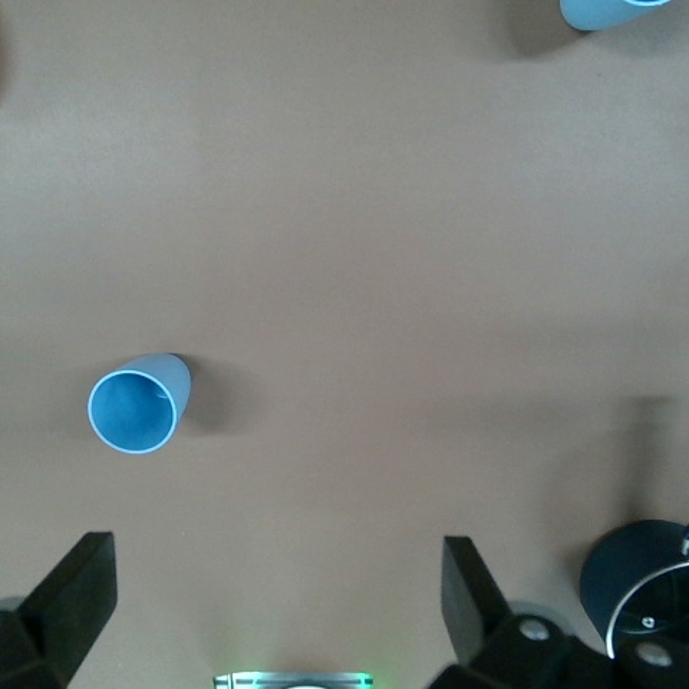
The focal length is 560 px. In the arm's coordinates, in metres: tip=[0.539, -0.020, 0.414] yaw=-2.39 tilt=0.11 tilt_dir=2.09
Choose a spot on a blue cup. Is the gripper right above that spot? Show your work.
Blue cup: pixel (137, 405)
Where the gripper would land: (315, 316)
Gap right in the picture ≈ -0.179 m
Gap up in the picture ≈ -0.080 m
Picture right, in the arm's axes = (cos(yaw), sin(yaw)) = (cos(-2.39), sin(-2.39)) = (-0.731, -0.683)
Picture up, in the arm's axes = (-sin(yaw), cos(yaw)) = (0.683, -0.731)
Move = gap right · picture right + gap up · picture up = -0.179 · (-0.731, -0.683) + (-0.080) · (0.683, -0.731) = (0.076, 0.181) m
Target = tip + move = (0.539, -0.020) + (0.076, 0.181) = (0.615, 0.161) m
Length of the move = √(0.076² + 0.181²) = 0.196 m
Lined up (within 0.02 m)? 0.196 ≥ 0.02, so no
